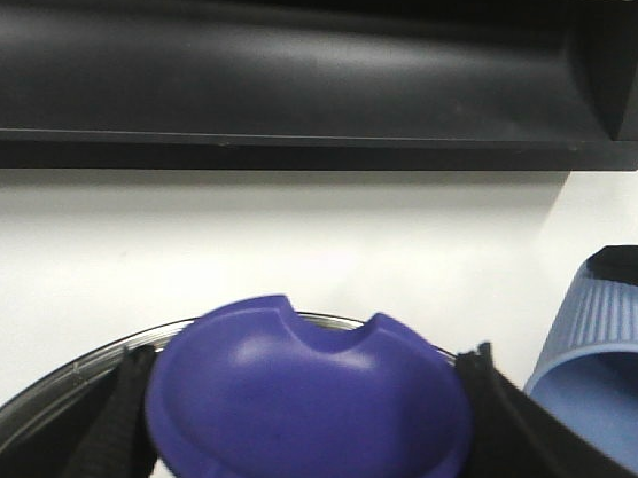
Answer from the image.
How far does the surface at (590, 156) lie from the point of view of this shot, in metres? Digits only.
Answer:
0.414
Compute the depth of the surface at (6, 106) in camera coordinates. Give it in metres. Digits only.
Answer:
0.303
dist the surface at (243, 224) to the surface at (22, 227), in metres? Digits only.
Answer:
0.147
